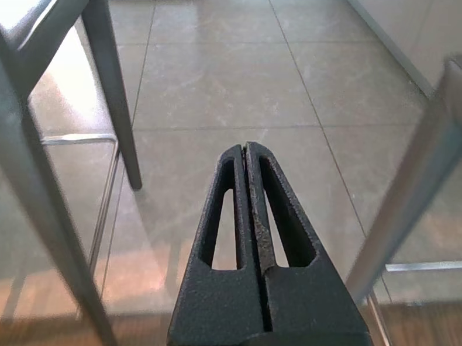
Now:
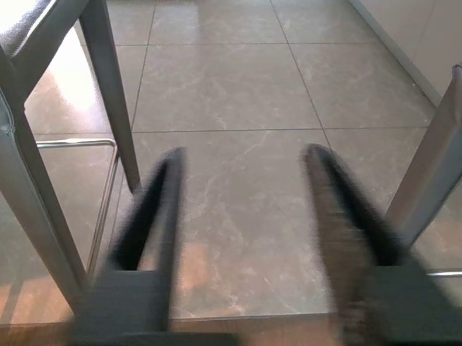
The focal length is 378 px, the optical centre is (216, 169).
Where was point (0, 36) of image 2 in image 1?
[6, 31]
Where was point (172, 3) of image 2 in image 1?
[172, 2]
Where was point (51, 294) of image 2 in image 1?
[53, 288]
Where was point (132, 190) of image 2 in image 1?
[133, 187]
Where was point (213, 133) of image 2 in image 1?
[213, 130]
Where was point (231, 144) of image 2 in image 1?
[231, 141]
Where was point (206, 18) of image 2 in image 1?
[206, 17]
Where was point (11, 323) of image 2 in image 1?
[14, 316]
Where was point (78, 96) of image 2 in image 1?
[78, 94]
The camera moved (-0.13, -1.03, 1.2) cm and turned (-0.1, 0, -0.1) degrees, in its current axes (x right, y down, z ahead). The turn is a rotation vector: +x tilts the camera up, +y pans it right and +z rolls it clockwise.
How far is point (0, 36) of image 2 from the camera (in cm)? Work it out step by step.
Match in image 1: (6, 31)
Lens distortion: small
Without the rotation = (6, 31) rotated by (0.1, 0, 0.1) degrees = (6, 30)
Parallax in x = 6 - 0 = 6 px, too small to triangulate
Estimated depth ~ 35.3 cm
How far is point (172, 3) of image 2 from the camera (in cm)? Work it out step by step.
Match in image 1: (172, 2)
Lens distortion: small
Without the rotation = (172, 2) rotated by (0.1, 0, 0.1) degrees = (172, 1)
Parallax in y = 1 - 3 = -2 px, too small to triangulate
Estimated depth ~ 187.1 cm
